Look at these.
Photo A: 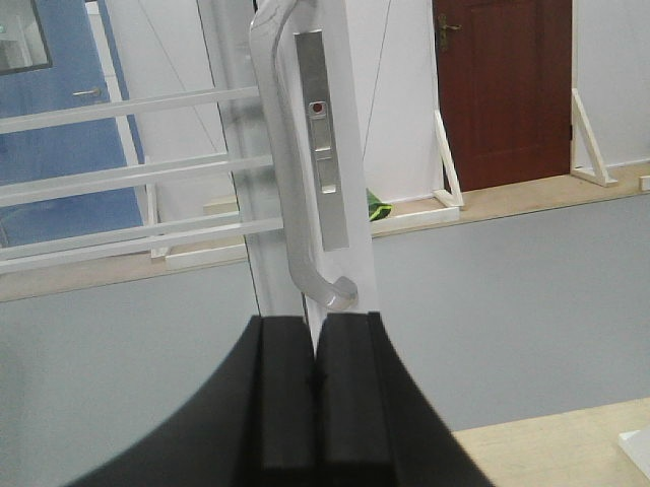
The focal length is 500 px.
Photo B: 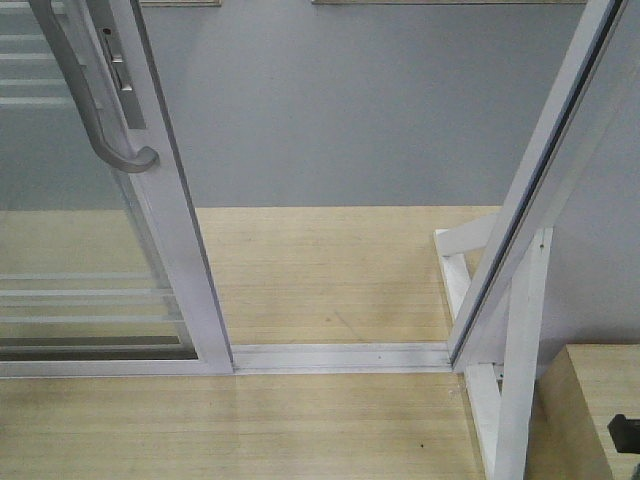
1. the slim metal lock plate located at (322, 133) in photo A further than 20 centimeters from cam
yes
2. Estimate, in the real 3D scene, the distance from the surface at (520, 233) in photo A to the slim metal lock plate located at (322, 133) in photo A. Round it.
The actual distance between the surface at (520, 233) in photo A and the slim metal lock plate located at (322, 133) in photo A is close to 230 centimeters.
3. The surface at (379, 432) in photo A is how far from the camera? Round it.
The surface at (379, 432) in photo A sits 8 centimeters from the camera.
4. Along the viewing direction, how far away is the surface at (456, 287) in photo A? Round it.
Along the camera's viewing axis, the surface at (456, 287) in photo A is 210 centimeters out.
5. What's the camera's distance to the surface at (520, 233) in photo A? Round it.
In camera coordinates, the surface at (520, 233) in photo A has a depth of 254 centimeters.
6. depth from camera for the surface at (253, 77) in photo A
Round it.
In camera coordinates, the surface at (253, 77) in photo A has a depth of 46 centimeters.
